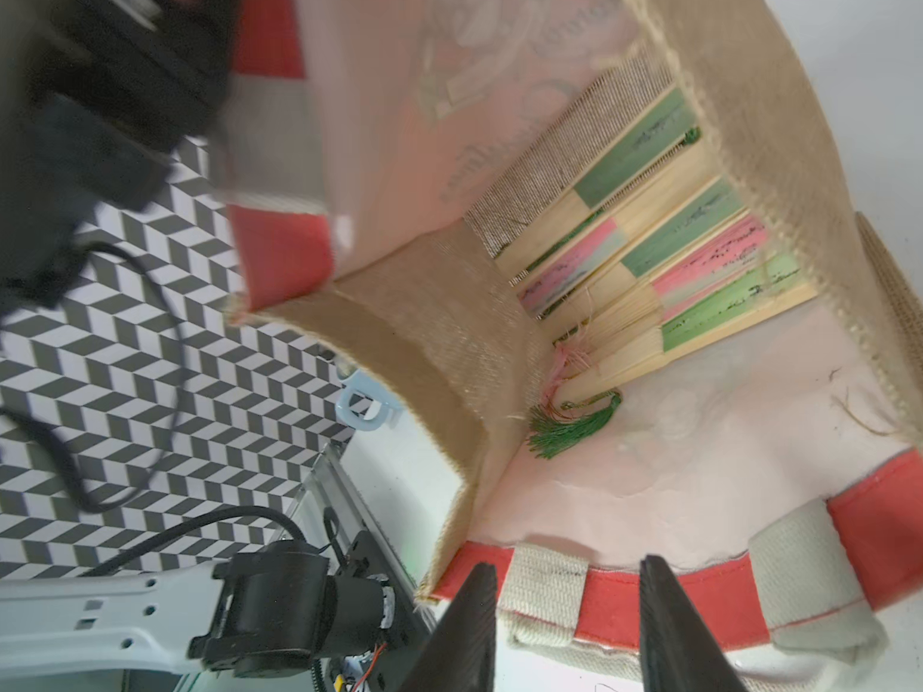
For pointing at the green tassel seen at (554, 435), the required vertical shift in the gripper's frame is down.
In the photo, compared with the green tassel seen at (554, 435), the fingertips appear lower.
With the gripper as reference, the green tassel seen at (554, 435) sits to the right.
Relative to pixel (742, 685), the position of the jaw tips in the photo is higher.
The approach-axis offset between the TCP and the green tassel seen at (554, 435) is 202 mm.
